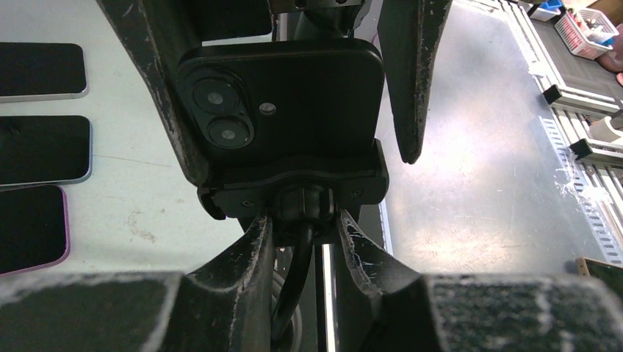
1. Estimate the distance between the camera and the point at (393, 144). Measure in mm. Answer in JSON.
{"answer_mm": 417}
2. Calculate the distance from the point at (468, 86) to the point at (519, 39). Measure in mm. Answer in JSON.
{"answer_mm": 272}
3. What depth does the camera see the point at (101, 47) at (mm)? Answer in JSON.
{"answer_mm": 357}
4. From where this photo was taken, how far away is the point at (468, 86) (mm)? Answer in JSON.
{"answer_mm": 532}
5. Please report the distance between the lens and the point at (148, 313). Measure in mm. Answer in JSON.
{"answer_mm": 31}
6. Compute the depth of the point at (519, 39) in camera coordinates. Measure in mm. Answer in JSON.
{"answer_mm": 674}
